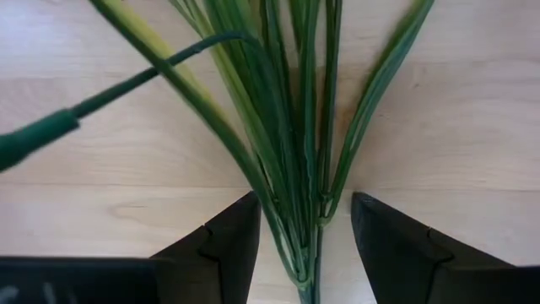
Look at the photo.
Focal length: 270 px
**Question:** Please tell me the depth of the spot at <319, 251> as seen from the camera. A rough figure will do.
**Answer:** 5 inches

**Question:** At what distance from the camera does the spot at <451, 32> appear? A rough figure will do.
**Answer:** 3 inches

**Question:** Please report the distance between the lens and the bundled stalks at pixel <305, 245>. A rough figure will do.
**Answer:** 4 inches

